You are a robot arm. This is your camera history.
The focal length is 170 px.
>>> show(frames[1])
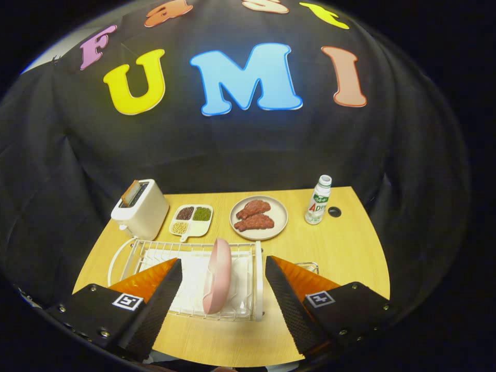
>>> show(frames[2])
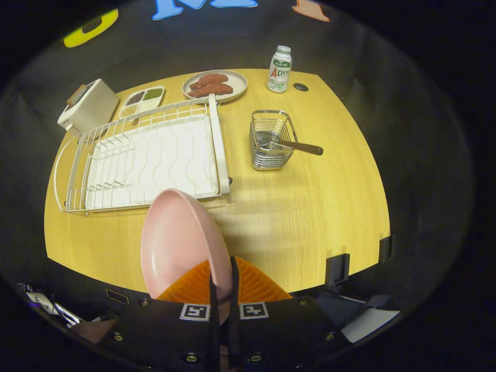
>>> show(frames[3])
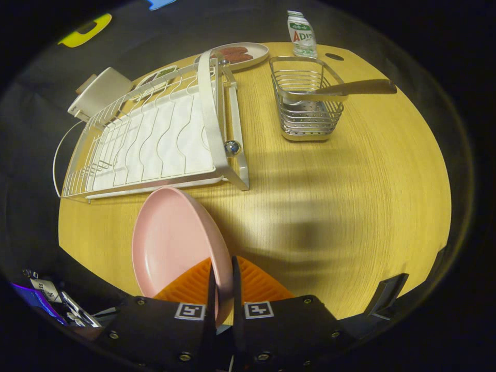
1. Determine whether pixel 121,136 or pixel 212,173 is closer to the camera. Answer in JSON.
{"answer": "pixel 212,173"}
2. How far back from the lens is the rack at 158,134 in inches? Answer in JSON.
{"answer_in": 10.8}
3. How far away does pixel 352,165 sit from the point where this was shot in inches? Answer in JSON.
{"answer_in": 7.5}
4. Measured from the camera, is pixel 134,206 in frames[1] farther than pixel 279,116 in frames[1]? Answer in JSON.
{"answer": false}
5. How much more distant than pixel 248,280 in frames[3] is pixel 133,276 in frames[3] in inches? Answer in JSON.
{"answer_in": 3.8}
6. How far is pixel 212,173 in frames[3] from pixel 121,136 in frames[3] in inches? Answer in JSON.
{"answer_in": 13.1}
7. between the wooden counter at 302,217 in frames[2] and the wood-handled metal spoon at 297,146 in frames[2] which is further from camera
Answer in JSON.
{"answer": "wooden counter"}
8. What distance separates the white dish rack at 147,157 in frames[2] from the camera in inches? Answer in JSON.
{"answer_in": 13.7}
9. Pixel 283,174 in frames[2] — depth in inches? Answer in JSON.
{"answer_in": 13.9}
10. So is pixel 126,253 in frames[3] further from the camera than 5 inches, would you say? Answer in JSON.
{"answer": true}
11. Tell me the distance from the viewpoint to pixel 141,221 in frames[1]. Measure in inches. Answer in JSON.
{"answer_in": 18.4}
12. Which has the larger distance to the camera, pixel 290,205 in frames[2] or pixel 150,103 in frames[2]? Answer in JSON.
{"answer": "pixel 150,103 in frames[2]"}
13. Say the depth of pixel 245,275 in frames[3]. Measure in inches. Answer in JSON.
{"answer_in": 4.2}
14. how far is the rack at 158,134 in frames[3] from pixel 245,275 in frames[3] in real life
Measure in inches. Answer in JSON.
{"answer_in": 11.8}
